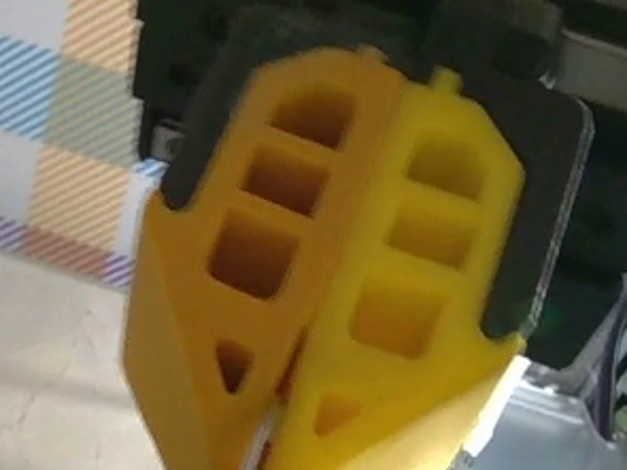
camera depth of the surface at (426,232) = 0.112 m
the surface at (436,256) depth = 0.114 m
the surface at (256,279) depth estimate = 0.110 m
depth of the surface at (124,135) = 0.740 m
d(the surface at (426,232), the surface at (256,279)) = 0.023 m
closest between the surface at (277,430) and the surface at (120,313) = the surface at (277,430)
the surface at (56,9) camera depth = 0.690 m
the surface at (277,430) to the surface at (120,313) dist = 0.620 m
